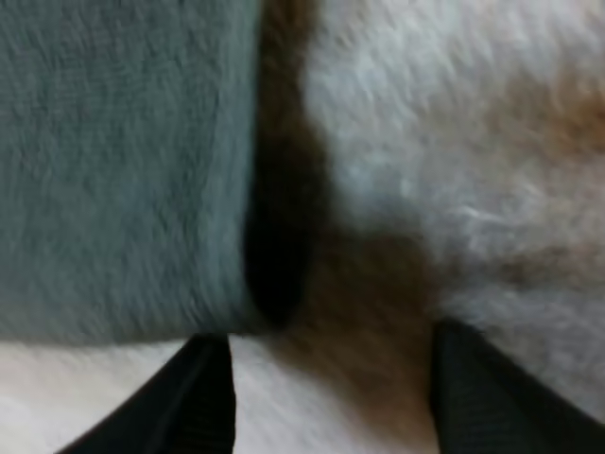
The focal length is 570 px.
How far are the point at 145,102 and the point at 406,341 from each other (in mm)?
81

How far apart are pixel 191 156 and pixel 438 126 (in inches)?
2.26

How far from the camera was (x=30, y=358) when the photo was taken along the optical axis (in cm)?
19.1

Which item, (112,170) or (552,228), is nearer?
(552,228)

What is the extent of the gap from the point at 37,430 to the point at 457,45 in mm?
187

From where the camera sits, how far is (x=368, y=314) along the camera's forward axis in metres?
0.12

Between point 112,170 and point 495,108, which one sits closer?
point 495,108

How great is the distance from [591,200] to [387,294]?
0.04 m

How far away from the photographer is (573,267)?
99mm

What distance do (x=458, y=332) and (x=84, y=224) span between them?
10.2 centimetres

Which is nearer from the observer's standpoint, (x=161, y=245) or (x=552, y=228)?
(x=552, y=228)

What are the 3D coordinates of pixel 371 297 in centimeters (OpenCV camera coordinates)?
(1.3, 1.3, 11.9)

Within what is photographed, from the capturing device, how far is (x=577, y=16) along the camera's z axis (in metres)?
0.09

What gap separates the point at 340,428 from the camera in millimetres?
132

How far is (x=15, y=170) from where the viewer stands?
0.521ft

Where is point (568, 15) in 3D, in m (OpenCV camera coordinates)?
(0.041, -0.035, 0.091)

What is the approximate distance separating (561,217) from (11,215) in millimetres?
140

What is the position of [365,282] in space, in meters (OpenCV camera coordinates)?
(0.012, 0.010, 0.119)

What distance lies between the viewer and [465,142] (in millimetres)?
103

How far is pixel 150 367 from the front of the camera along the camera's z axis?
6.10 inches

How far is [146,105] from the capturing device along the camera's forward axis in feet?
0.45
